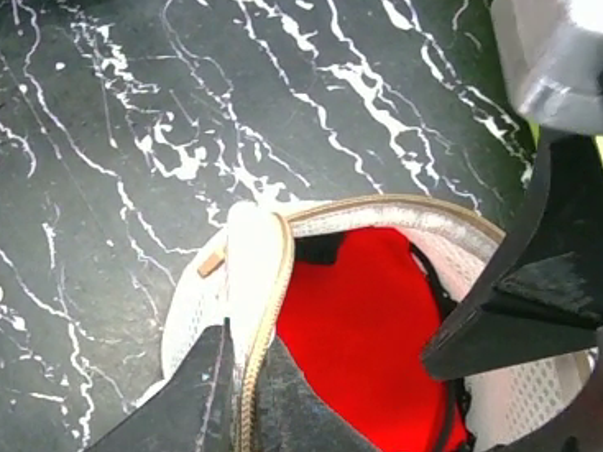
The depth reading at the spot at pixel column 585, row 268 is 21.4 centimetres.
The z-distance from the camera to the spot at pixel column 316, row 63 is 47.3 centimetres.
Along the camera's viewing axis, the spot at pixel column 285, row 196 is 44.2 centimetres out.
